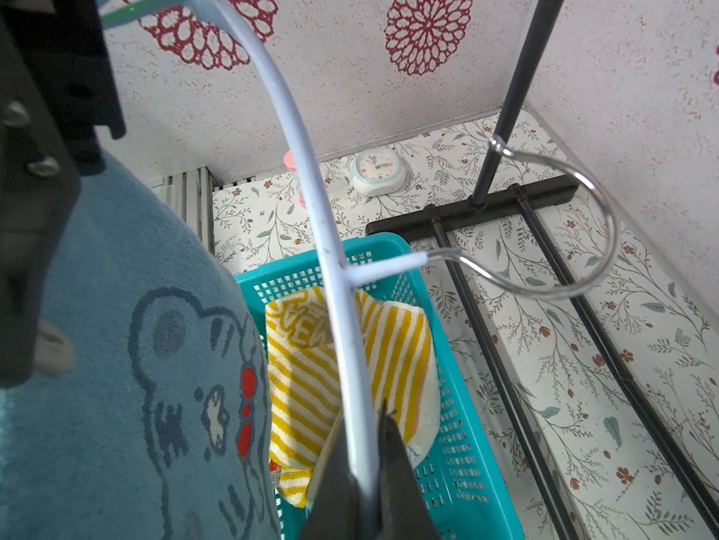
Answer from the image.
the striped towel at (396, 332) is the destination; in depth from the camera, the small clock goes closer
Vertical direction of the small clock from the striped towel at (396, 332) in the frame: up
